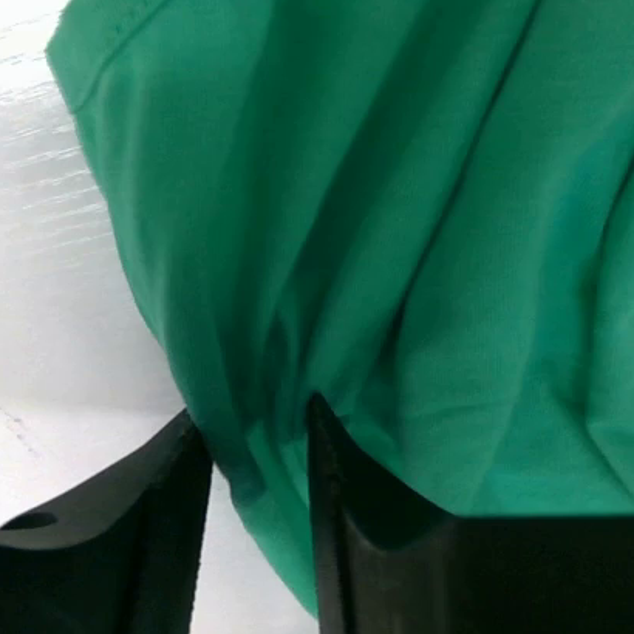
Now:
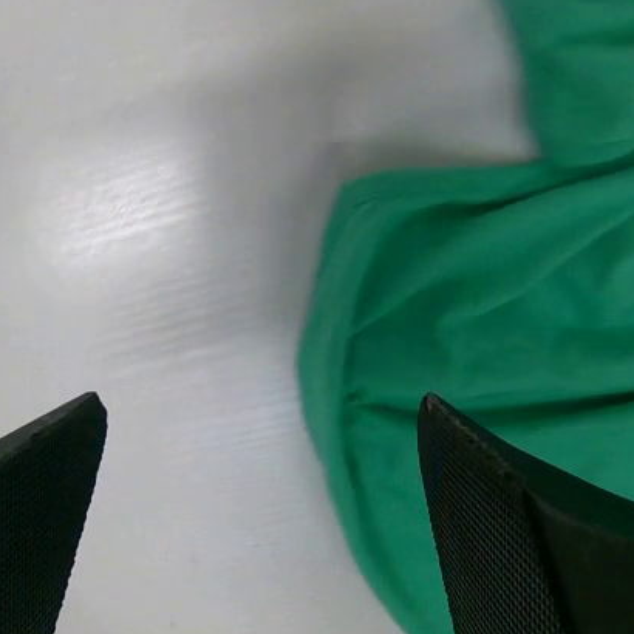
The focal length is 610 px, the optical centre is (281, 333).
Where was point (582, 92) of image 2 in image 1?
out of view
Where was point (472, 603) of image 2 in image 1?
on the gripper
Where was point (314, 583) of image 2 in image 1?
hidden
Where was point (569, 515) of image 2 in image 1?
on the gripper
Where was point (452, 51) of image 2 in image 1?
out of view
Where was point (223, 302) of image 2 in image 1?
out of view
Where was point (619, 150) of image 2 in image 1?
out of view
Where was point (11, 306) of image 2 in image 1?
out of view
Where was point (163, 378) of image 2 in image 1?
out of view
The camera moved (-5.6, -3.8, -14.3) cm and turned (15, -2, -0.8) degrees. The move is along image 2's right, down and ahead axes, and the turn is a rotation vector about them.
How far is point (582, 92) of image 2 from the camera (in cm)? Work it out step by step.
Same point in image 1: out of view, so can't triangulate
Depth ≈ 20.4 cm
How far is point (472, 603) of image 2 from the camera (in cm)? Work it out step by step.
Same point in image 1: it moves with the camera, so can't triangulate
Depth ≈ 10.4 cm
